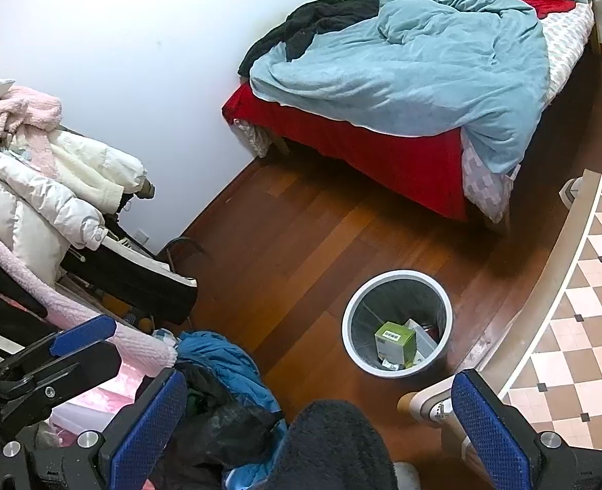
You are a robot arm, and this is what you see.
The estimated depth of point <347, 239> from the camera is 1.3 m.
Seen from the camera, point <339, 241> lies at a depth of 1.3 m.
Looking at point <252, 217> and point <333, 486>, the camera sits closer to point <333, 486>.
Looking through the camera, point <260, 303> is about 1.3 m away.
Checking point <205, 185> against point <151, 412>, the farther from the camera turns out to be point <205, 185>.
